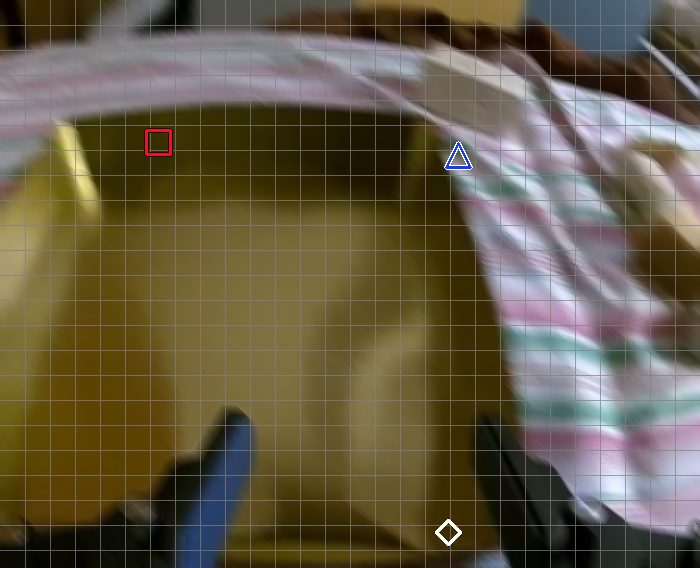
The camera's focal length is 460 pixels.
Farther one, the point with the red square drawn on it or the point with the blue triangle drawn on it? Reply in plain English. I'd go with the point with the blue triangle drawn on it.
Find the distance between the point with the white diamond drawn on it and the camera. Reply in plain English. Roughly 7.4 inches from the viewpoint.
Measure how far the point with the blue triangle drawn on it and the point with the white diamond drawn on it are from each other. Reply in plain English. Best guess: 11.0 inches.
